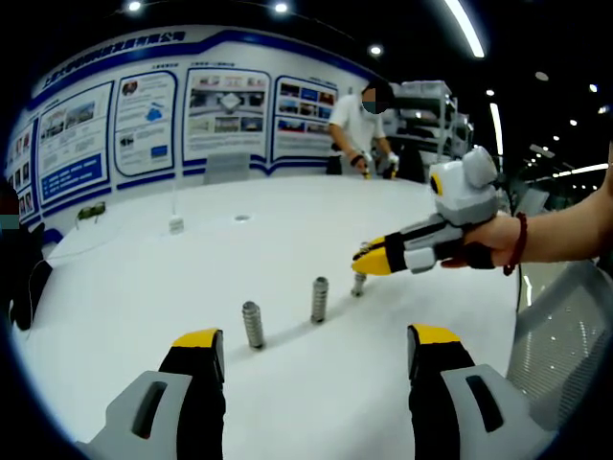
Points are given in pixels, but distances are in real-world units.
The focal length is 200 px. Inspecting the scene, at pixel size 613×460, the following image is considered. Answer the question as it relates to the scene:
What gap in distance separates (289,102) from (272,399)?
2620mm

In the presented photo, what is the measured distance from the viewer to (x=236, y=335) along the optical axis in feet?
0.61

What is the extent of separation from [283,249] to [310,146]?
2457 millimetres

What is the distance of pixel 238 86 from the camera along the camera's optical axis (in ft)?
5.41

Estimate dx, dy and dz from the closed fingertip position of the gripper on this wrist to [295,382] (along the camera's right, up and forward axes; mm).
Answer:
(-18, -72, 29)

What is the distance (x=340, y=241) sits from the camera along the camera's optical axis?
0.41 metres

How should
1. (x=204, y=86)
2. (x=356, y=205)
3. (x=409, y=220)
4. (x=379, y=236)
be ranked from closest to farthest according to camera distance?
(x=379, y=236) < (x=409, y=220) < (x=356, y=205) < (x=204, y=86)

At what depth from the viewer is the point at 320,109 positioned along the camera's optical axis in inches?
92.60

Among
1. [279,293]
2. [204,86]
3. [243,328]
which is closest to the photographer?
[243,328]

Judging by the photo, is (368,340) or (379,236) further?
(379,236)

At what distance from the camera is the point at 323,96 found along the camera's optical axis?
228.6 centimetres

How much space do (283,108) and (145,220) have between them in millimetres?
2178

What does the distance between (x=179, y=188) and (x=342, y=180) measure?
166.7 centimetres

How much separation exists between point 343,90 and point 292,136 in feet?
3.78

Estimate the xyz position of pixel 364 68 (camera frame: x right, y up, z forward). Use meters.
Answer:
(0.870, 2.738, 2.426)

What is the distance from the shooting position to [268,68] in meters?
1.72

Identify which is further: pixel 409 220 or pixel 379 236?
pixel 409 220

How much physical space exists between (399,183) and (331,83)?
1.97 metres

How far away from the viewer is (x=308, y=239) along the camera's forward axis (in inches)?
16.43

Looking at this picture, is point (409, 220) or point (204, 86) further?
point (204, 86)

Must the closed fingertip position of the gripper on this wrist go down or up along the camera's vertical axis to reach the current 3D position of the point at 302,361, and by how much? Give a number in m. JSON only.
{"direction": "down", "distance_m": 0.062}

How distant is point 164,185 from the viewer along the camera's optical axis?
1634mm

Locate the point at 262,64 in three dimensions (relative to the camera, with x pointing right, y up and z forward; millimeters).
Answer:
(-555, 1938, 1658)

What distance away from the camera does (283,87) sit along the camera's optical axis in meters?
1.94

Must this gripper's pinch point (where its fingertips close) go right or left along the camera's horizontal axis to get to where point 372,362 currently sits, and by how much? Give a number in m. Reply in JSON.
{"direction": "right", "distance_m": 0.056}

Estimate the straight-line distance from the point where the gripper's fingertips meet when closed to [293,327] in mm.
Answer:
104

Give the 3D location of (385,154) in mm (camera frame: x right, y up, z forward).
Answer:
(628, 680, 1551)
